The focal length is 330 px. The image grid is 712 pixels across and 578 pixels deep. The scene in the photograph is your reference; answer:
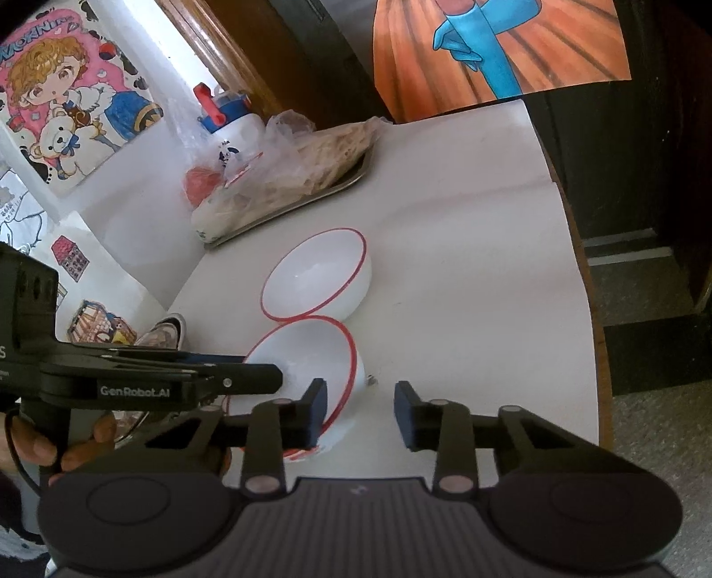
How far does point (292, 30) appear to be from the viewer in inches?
20.46

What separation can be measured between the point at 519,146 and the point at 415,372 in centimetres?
25.0

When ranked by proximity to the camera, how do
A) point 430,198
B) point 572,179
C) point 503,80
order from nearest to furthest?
1. point 430,198
2. point 503,80
3. point 572,179

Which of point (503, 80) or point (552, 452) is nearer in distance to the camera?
point (552, 452)

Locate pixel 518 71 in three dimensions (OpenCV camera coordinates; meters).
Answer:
(0.333, -0.498, 0.498)

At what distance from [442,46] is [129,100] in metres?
0.602

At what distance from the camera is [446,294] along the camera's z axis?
0.202m

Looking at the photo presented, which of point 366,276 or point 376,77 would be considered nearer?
point 366,276

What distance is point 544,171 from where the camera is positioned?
0.749 ft

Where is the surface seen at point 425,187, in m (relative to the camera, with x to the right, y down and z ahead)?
(0.063, -0.116, 0.296)

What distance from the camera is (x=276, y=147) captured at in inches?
15.33

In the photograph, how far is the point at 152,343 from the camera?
13.09 inches

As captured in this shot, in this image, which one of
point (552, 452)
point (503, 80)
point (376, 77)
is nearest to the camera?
point (552, 452)

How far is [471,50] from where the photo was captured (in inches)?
19.37

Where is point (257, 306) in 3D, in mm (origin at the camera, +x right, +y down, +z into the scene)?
(-97, -2, 305)

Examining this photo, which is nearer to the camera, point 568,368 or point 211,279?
point 568,368

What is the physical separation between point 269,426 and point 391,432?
9.7 cm

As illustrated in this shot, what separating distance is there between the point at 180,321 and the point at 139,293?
0.498ft

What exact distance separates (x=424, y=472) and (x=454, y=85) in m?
0.728

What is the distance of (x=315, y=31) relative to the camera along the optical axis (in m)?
0.520

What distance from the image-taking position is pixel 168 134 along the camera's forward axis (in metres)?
0.438

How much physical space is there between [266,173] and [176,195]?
19.6 centimetres

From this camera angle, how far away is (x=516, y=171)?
0.804ft
